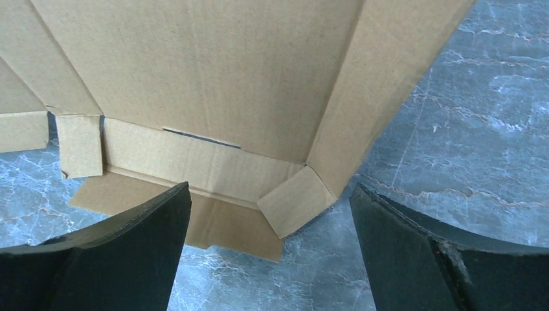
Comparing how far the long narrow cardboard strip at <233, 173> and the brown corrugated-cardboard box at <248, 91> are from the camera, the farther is the long narrow cardboard strip.
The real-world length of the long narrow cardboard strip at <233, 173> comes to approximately 4.5 in.
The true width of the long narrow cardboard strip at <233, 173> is 1.2 in.
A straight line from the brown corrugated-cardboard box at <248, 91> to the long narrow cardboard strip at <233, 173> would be 2.5 in long.
